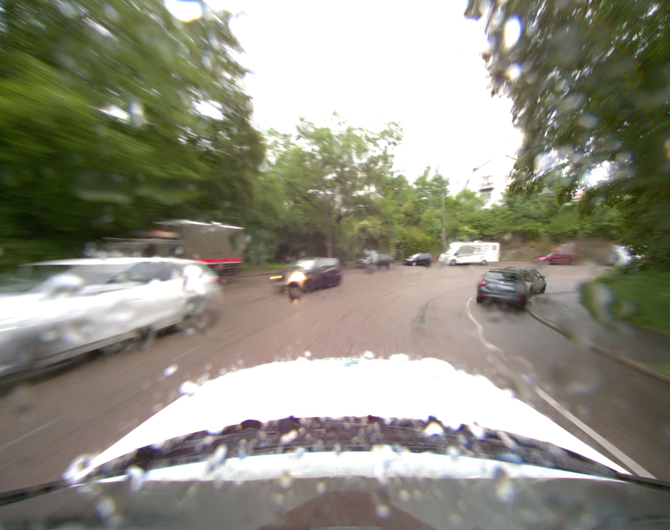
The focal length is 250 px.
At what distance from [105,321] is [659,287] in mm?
12397

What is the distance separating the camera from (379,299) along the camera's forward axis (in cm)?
986

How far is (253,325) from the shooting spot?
5.65 metres

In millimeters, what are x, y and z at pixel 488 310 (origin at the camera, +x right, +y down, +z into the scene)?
(5230, 1620, 8823)

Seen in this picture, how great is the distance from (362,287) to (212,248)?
7557 mm

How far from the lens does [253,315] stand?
665 cm

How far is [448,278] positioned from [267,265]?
1455cm

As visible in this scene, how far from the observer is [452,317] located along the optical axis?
23.8 ft

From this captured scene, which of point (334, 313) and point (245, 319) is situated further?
point (334, 313)

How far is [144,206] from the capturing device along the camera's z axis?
719 inches

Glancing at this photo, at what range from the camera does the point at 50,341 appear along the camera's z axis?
3262 mm

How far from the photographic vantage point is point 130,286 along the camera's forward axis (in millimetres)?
4267

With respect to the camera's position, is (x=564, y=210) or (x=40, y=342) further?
(x=564, y=210)

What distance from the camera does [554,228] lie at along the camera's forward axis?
3615cm

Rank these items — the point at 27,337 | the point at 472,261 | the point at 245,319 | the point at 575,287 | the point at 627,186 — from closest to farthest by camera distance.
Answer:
the point at 27,337 → the point at 245,319 → the point at 627,186 → the point at 575,287 → the point at 472,261

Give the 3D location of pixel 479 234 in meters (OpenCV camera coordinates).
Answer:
(22.05, -4.54, 39.46)

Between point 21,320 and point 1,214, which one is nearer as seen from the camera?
point 21,320

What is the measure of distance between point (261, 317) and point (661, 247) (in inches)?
614

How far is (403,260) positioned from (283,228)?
560 inches

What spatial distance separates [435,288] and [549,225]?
1335 inches

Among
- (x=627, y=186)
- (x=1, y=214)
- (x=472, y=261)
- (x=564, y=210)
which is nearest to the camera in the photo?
(x=627, y=186)

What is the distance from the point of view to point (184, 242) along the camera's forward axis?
10.9 metres

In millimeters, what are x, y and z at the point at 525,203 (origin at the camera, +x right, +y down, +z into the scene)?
(28131, -8950, 37863)
